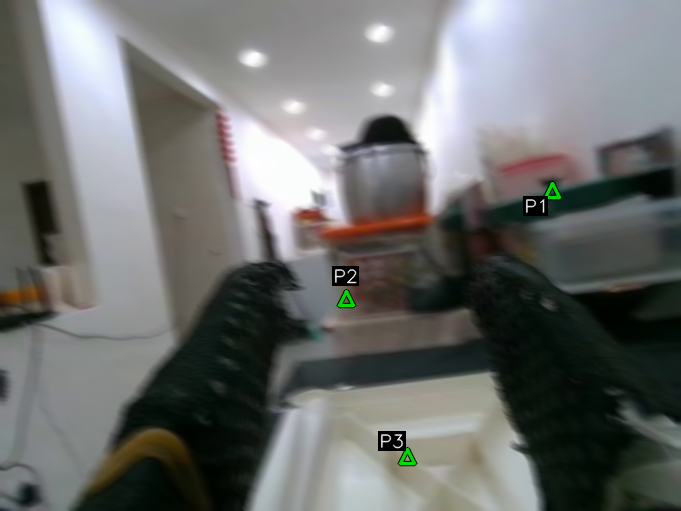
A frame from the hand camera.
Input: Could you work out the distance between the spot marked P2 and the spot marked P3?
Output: Approx. 915 millimeters.
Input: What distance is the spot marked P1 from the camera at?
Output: Approx. 934 millimeters.
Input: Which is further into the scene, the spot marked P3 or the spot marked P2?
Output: The spot marked P2.
